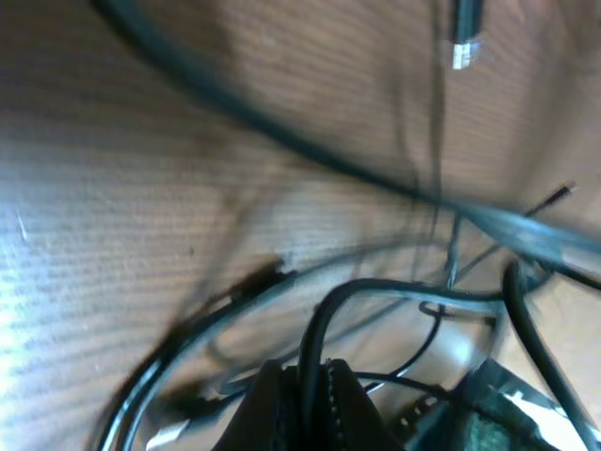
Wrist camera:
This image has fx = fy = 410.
(1) Compute the depth of the spot at pixel x=402, y=223 in camera coordinates. A rough figure will do.
Solution: 231 mm
(2) depth from camera for the spot at pixel x=49, y=73
A rough figure will do.
Solution: 82 mm
(3) Distance, the spot at pixel x=172, y=150 to the spot at pixel x=570, y=214? A rough figure will do.
Solution: 682 mm
(4) How much greater is the camera distance to the spot at pixel x=361, y=104 than to the spot at pixel x=172, y=150? A rough figure will do.
Solution: 44 mm
(5) i need the depth for the spot at pixel x=570, y=214
A rough figure will do.
Solution: 623 mm
